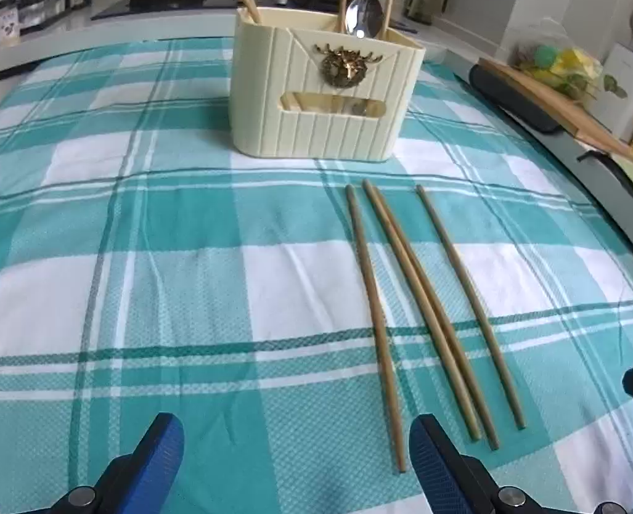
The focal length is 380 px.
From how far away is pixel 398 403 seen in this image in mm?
184

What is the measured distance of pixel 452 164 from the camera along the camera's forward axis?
1.318ft

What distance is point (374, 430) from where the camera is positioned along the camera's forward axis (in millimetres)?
172

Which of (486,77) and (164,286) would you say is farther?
(486,77)

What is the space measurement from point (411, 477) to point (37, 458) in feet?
0.601

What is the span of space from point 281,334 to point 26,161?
31.3 cm

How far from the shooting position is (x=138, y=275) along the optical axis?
8.46 inches

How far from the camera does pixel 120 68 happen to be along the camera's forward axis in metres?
0.489

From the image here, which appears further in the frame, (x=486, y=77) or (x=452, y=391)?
(x=486, y=77)

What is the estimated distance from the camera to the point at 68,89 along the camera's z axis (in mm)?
427

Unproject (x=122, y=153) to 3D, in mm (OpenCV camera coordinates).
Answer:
(-173, -101, 309)

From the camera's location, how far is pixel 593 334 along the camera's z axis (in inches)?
10.23

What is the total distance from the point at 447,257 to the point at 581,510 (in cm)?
20.5

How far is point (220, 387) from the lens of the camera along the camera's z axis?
0.575ft

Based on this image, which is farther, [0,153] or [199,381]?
[0,153]

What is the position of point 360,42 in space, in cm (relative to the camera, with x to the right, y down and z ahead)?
(3.6, -17.3, 26.9)

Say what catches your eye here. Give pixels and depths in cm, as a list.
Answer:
- teal checked tablecloth (148, 308): 19.9 cm
- spoon (359, 16): 34.7 cm
- cream utensil holder (324, 90): 29.7 cm

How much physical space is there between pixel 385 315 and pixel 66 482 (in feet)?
0.648
